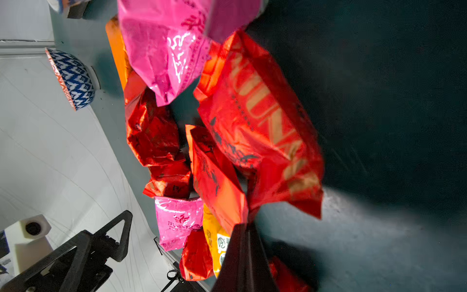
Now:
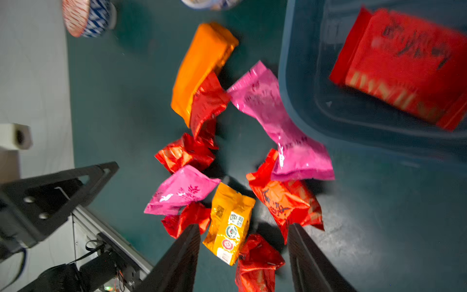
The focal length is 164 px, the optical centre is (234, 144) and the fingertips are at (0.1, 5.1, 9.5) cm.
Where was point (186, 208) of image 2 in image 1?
[185, 242]
